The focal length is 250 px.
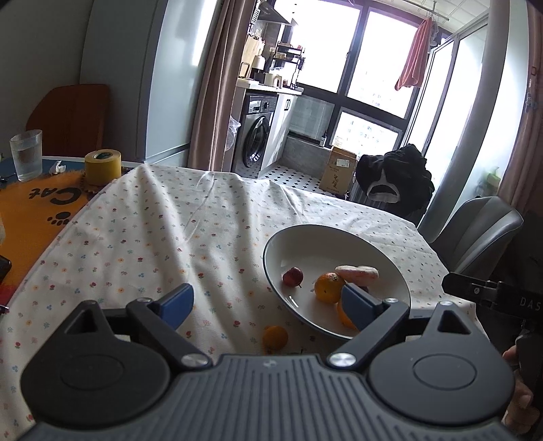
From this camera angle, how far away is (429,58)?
1727mm

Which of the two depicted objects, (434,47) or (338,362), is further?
(434,47)

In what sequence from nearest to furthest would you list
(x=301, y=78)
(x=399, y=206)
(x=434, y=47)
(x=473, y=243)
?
(x=473, y=243), (x=399, y=206), (x=434, y=47), (x=301, y=78)

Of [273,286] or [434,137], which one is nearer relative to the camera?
[273,286]

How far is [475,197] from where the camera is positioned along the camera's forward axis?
3.353 ft

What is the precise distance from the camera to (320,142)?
8.863 ft

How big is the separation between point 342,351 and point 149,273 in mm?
266

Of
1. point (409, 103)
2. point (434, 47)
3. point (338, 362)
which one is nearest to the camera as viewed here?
point (338, 362)

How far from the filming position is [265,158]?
236.5cm

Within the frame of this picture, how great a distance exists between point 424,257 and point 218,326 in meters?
0.440

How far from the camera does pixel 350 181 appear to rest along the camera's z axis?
94.63 inches

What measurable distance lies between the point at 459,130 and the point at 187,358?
68.43 inches

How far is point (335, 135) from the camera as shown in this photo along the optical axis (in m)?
2.697

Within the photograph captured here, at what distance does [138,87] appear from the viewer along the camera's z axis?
0.751 meters

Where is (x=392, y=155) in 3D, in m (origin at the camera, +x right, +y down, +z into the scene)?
(0.659, -0.373, 1.190)

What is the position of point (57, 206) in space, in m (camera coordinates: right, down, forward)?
(-0.366, -0.035, 0.324)

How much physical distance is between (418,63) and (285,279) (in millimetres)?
2129

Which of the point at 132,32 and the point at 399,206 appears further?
the point at 399,206

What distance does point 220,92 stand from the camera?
3.630 feet

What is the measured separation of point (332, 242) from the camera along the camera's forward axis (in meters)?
0.378

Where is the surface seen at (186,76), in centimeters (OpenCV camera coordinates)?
(-35.1, -64.5, 91.1)

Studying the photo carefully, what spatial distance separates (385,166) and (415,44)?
145.3cm

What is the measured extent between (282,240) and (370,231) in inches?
9.66
